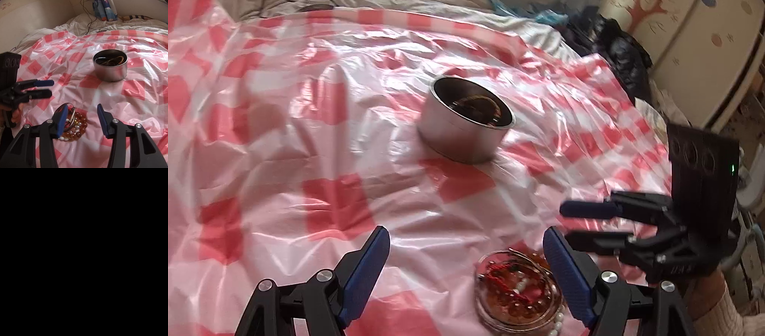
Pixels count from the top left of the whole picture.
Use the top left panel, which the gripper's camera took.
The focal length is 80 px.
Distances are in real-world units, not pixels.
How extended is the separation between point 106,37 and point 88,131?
45.2cm

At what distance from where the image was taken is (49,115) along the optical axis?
0.583 feet

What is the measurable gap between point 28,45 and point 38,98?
466mm

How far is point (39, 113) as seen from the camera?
18.0 centimetres

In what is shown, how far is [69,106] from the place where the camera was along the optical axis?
0.19 metres

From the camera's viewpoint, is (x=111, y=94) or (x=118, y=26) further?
(x=118, y=26)

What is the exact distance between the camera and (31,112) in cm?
18.8

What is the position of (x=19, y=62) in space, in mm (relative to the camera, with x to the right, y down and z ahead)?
(-180, -62, 163)

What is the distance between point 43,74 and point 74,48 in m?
0.22

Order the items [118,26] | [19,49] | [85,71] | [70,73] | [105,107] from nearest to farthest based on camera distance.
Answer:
[105,107] < [85,71] < [70,73] < [19,49] < [118,26]

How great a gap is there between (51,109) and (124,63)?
215mm

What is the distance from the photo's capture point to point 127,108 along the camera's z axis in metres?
0.14

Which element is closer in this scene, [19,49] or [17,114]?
[17,114]

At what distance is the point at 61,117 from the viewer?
8.7cm

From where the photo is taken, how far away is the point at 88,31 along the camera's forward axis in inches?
26.17

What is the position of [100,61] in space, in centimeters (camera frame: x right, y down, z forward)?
(4.8, -6.8, 22.7)

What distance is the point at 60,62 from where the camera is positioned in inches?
14.22
